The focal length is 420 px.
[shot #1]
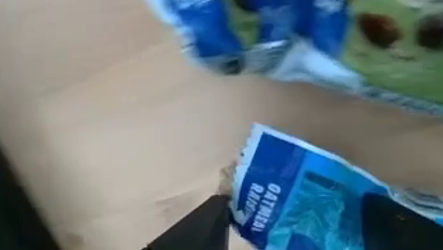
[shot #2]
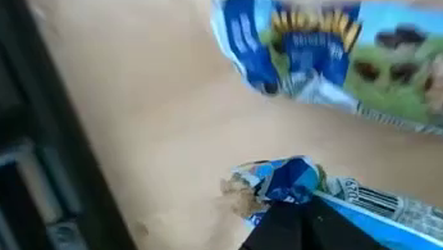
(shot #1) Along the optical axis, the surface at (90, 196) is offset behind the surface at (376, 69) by 73 mm.
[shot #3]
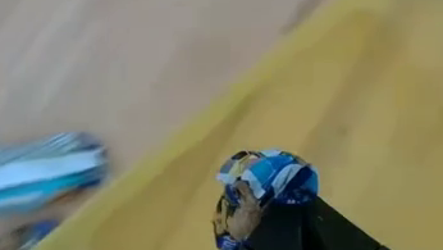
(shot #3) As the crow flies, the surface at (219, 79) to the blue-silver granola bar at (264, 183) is 156 mm.
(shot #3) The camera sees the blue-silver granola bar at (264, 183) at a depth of 99 mm.
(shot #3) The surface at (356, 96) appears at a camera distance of 255 mm.
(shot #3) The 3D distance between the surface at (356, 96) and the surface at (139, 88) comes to 133 mm.
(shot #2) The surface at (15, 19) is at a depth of 176 mm.
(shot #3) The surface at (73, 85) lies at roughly 244 mm from the camera.
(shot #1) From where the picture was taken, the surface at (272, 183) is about 100 mm away.
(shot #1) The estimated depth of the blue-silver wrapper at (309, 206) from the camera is 99 mm.
